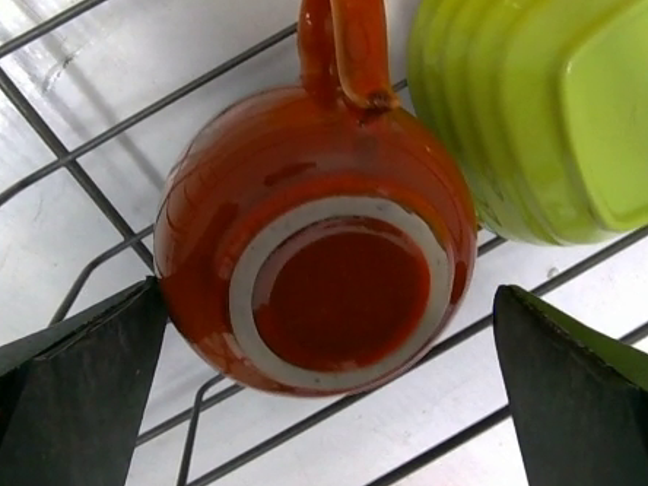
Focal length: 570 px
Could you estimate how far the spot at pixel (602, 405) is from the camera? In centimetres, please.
roughly 8cm

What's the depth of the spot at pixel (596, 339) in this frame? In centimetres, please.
roughly 10cm

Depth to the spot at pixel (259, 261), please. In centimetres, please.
roughly 11cm

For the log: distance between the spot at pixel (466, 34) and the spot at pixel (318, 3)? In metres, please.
roughly 0.05m

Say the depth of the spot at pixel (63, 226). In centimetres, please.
roughly 19cm

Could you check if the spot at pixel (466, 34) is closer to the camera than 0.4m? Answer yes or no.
yes

